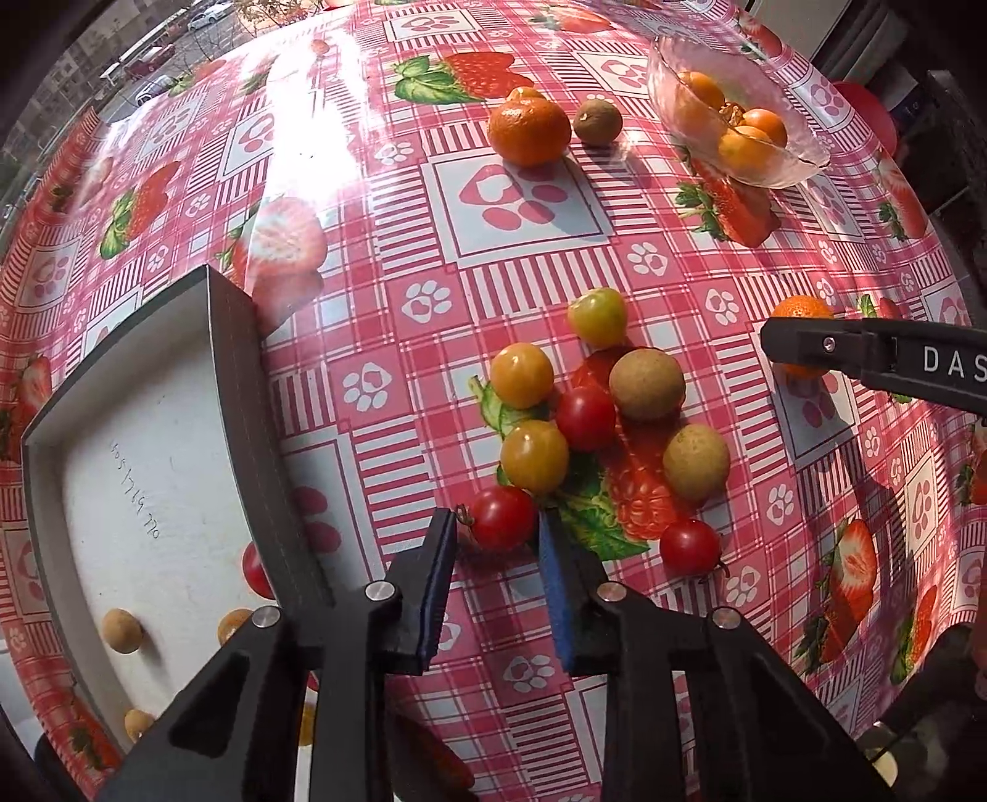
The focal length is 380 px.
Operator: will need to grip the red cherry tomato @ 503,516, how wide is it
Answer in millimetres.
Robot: 23 mm.
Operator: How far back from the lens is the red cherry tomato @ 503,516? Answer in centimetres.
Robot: 11 cm.
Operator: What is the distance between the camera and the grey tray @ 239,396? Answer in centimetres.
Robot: 11 cm.
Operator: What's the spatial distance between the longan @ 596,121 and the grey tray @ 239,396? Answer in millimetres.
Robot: 195 mm.
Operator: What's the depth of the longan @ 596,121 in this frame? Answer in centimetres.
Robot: 14 cm.
